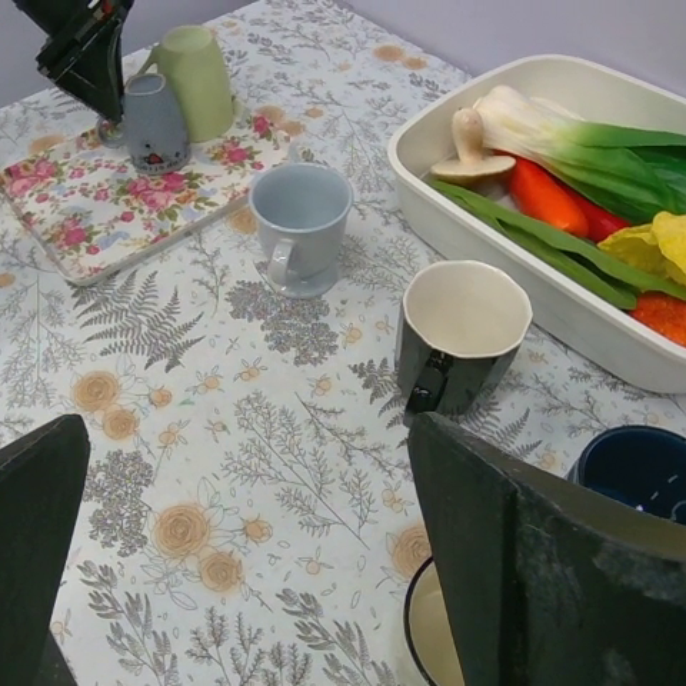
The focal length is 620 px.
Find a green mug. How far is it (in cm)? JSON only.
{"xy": [189, 57], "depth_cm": 63.7}
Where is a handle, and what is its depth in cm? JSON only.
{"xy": [282, 256], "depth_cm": 48.7}
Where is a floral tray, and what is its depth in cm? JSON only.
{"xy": [105, 215], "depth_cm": 65.0}
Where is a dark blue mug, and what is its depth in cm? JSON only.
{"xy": [643, 465], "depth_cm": 39.5}
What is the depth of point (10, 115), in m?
0.78
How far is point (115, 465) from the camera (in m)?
0.48
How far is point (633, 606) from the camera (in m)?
0.06
